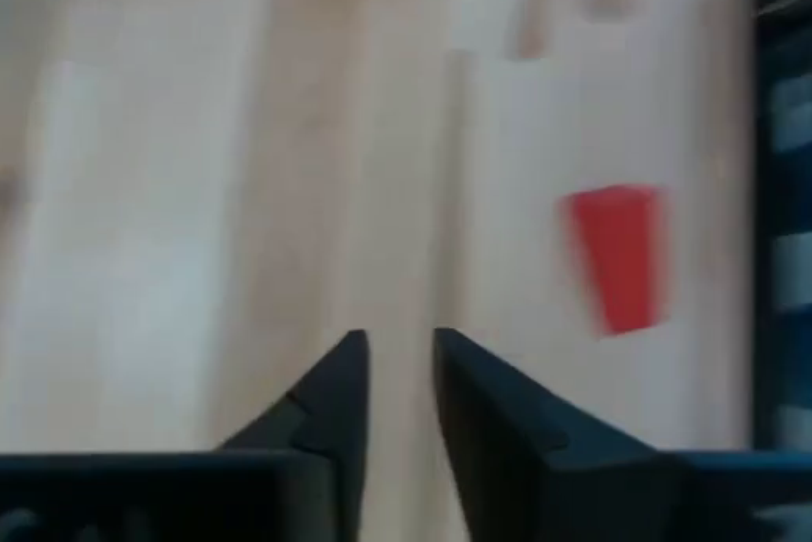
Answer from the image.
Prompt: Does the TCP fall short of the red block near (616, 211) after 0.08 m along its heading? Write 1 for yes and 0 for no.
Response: 1

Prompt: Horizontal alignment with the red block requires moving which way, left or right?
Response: Right.

